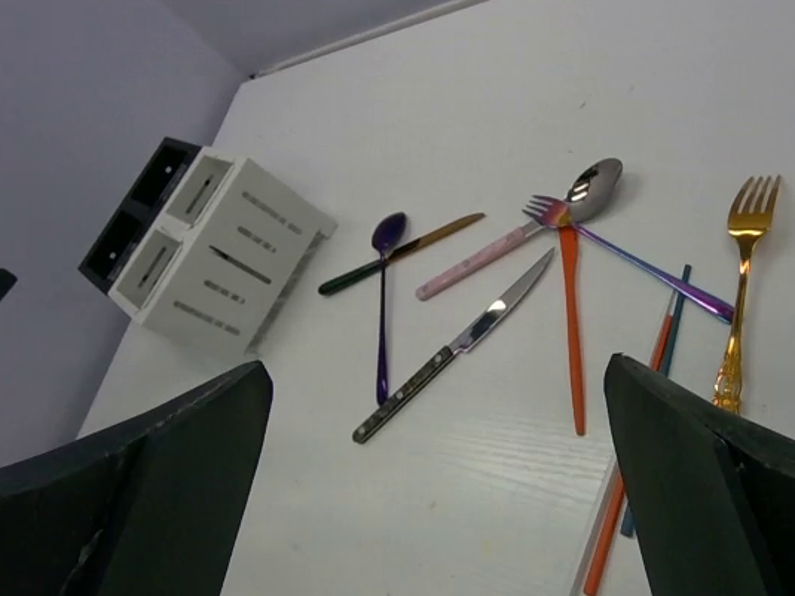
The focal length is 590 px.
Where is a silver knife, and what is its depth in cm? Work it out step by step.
Pixel: (505, 303)
Opposite edges: (354, 440), (546, 267)
Size in the image = sqrt((546 - 354)^2 + (440 - 267)^2) = 258 px
Actual size: about 21.7 cm
Distance = focal length * actual size / size in the image = 590 * 21.7 / 258 = 49.6 cm
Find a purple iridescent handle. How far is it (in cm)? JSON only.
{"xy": [711, 303], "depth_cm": 38.6}
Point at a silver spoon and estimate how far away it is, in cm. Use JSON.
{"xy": [592, 192], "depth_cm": 45.5}
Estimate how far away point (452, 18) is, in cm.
71.0
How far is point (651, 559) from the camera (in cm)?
11.6
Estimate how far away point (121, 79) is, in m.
0.84
